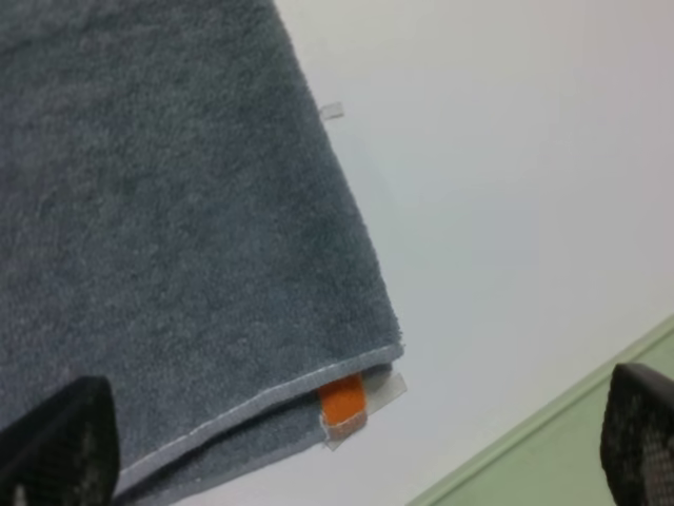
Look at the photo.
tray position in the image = Not in the image
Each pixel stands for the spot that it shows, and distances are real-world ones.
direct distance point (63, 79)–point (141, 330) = 0.09 m
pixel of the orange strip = (342, 401)
